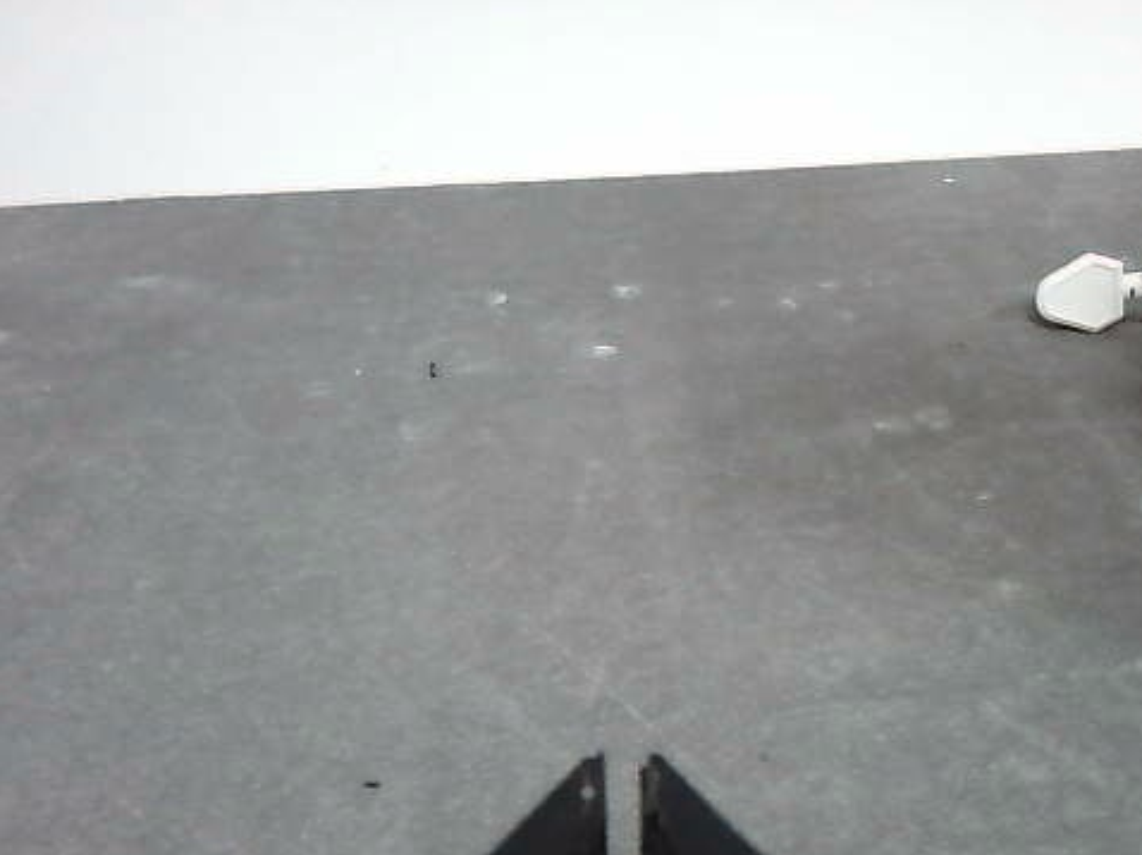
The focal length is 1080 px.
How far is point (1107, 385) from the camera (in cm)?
44.7
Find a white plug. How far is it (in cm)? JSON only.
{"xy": [1090, 287], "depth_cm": 48.9}
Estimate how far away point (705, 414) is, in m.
0.44
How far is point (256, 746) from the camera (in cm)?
28.9
